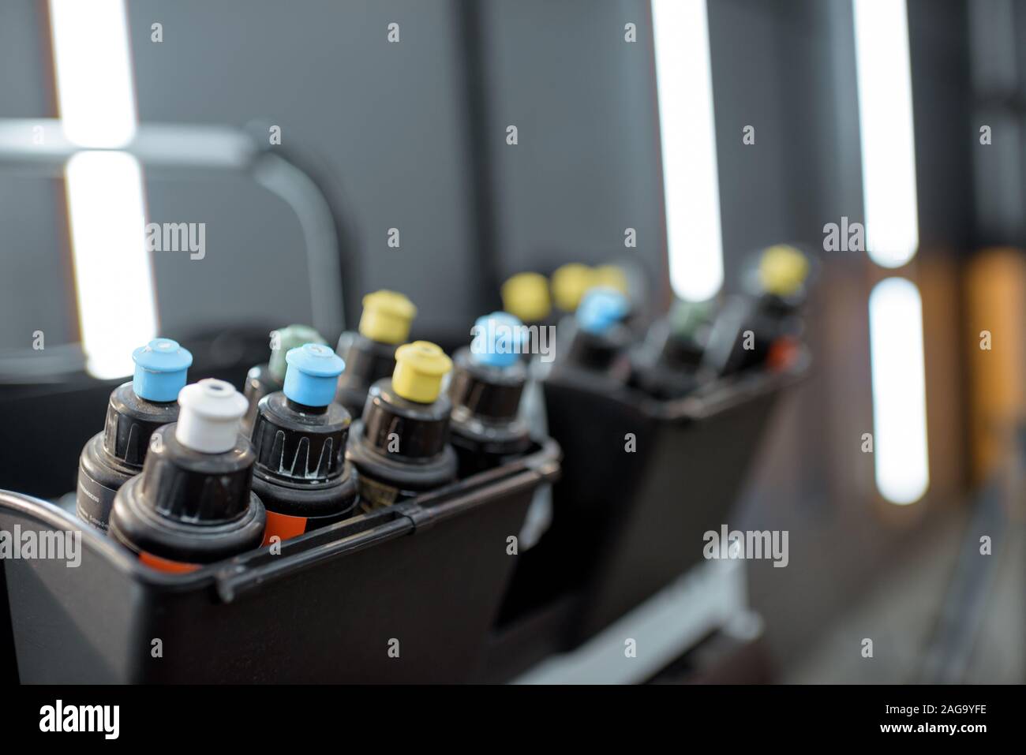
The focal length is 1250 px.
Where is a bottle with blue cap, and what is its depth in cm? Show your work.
Position in the image: (304, 447)
Edges: (297, 536), (310, 342)
Apparent size = √((310 - 297)² + (536 - 342)²) = 194 px
Physical size ≈ 9.8 cm
Depth = focal length · physical size / apparent size = 1250 · 9.8 / 194 = 63.1 cm
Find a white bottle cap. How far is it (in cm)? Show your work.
Position in the image: (209, 416)
Edges: (198, 450), (222, 381)
Apparent size = √((222 - 198)² + (450 - 381)²) = 73 px
Physical size ≈ 3.4 cm
Depth = focal length · physical size / apparent size = 1250 · 3.4 / 73 = 58.2 cm
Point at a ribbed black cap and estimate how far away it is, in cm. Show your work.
Position in the image: (196, 480)
Edges: (143, 472), (250, 487)
Apparent size = √((250 - 143)² + (487 - 472)²) = 108 px
Physical size ≈ 5.0 cm
Depth = focal length · physical size / apparent size = 1250 · 5.0 / 108 = 57.9 cm
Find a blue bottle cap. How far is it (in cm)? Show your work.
Position in the image: (160, 369)
Edges: (147, 400), (174, 341)
Apparent size = √((174 - 147)² + (400 - 341)²) = 65 px
Physical size ≈ 3.2 cm
Depth = focal length · physical size / apparent size = 1250 · 3.2 / 65 = 61.5 cm
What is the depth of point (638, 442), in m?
0.891
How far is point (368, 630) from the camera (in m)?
0.670
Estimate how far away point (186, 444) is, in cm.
57.2
